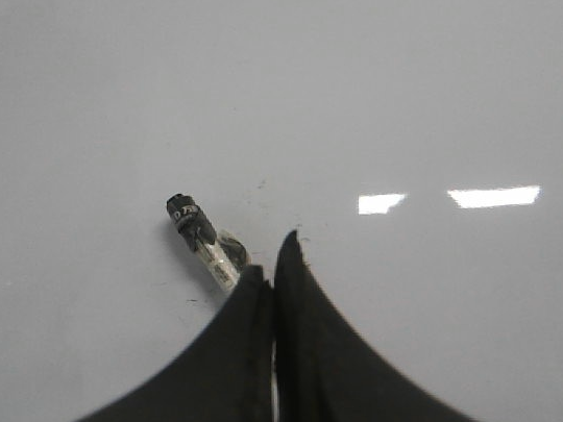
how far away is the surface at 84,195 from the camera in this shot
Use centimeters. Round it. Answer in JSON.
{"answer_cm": 38}
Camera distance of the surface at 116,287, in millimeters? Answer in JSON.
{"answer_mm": 373}
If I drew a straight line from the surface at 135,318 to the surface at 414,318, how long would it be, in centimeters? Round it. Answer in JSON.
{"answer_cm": 20}
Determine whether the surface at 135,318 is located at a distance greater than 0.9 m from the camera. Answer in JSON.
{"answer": false}
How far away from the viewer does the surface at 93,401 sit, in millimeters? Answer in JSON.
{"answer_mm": 367}
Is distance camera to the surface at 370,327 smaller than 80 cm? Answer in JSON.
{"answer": true}
